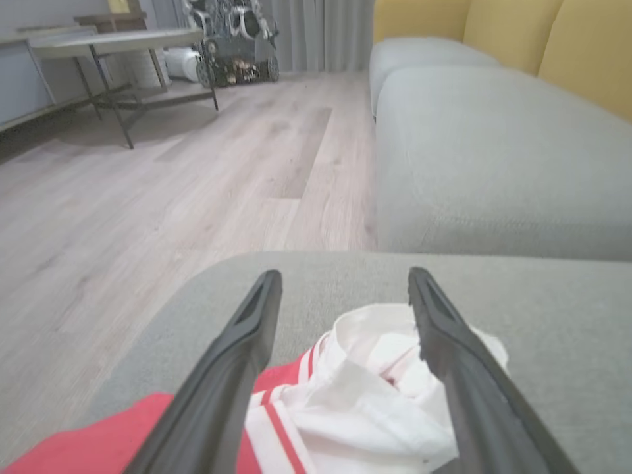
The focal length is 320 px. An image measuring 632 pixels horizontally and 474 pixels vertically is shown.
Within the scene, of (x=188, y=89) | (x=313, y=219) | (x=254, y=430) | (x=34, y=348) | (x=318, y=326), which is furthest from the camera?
(x=188, y=89)

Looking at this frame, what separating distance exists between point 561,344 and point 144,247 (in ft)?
3.357

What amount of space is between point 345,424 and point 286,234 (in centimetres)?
86.6

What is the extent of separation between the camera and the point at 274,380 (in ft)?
0.558

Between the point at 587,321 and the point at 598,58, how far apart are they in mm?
1056

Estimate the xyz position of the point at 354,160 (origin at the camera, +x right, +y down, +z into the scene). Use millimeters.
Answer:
(172, -338, 1422)

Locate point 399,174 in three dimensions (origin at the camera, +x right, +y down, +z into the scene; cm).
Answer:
(14.9, -11.2, 56.7)

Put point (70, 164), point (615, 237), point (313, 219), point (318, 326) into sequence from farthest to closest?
point (70, 164), point (313, 219), point (615, 237), point (318, 326)

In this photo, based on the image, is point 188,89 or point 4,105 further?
point 188,89

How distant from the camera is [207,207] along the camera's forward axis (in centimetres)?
114.8

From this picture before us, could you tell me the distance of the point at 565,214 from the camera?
388mm

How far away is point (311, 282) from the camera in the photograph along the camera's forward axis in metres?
0.281

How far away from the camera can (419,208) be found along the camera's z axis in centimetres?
45.5

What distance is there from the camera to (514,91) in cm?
81.3

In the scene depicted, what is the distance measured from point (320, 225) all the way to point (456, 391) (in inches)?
37.44

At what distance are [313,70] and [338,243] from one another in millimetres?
2966

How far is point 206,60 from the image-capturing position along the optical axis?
8.158 feet

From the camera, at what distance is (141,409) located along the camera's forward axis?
146mm

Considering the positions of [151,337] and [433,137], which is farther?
[433,137]

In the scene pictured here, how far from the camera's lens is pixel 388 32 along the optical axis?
2.360m

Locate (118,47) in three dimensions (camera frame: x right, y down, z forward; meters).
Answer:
(-0.856, -0.825, 1.458)

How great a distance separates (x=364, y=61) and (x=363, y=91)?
38.40 inches

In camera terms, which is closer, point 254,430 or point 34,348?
point 254,430
